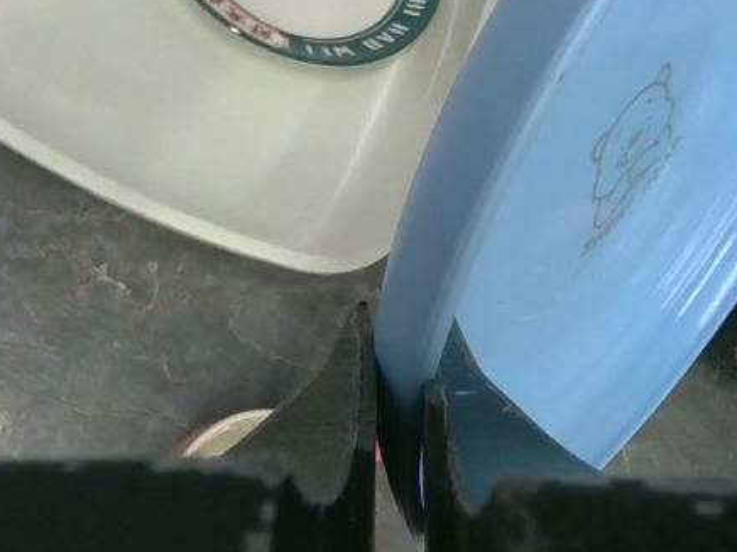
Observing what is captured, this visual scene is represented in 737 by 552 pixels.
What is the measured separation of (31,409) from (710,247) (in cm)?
31.8

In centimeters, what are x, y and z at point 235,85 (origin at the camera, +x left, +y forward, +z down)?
(8.0, 44.7, -11.7)

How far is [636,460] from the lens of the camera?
50.4 centimetres

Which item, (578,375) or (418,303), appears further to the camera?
(578,375)

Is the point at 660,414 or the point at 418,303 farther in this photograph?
the point at 660,414

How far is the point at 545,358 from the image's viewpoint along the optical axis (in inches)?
7.93

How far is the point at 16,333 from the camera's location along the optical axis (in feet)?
1.235

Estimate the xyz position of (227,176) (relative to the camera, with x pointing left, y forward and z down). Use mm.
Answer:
(82, 433, -59)

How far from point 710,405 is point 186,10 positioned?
1.516 feet

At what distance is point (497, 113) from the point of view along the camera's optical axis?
92 millimetres

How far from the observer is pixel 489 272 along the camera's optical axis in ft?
0.506

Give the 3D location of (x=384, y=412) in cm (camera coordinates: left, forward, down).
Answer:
(-0.2, 9.3, 1.7)

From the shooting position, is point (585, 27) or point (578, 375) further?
point (578, 375)

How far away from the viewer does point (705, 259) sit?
231 mm

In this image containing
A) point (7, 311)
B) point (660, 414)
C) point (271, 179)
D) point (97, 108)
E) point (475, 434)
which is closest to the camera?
point (475, 434)

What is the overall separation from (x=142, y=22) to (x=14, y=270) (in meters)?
0.161

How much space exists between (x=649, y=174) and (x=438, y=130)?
113 mm

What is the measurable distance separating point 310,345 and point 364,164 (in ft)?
0.390

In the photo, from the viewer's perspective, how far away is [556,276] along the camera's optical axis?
0.184 m

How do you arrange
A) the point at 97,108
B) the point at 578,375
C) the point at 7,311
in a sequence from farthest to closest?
1. the point at 97,108
2. the point at 7,311
3. the point at 578,375

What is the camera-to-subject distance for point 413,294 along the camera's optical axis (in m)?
0.105

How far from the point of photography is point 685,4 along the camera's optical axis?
152 millimetres

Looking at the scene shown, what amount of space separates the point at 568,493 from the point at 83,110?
42.4cm
